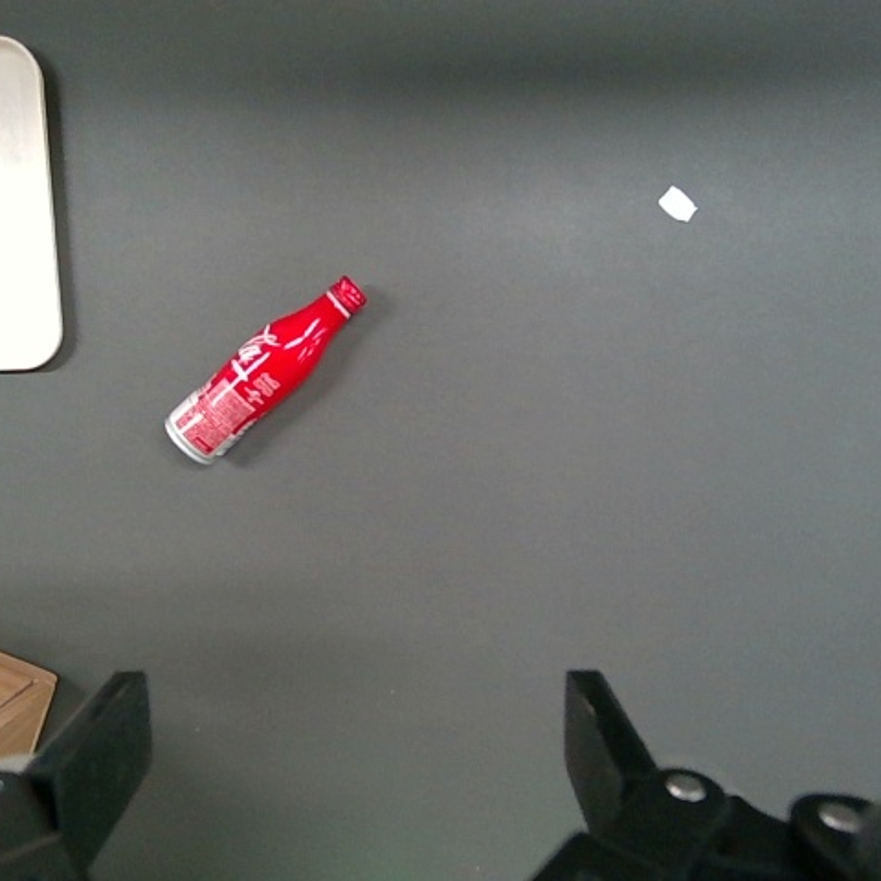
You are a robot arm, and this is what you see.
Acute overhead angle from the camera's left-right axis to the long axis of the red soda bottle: 41°
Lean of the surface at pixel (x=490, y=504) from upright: 90°
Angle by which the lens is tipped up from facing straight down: 5°
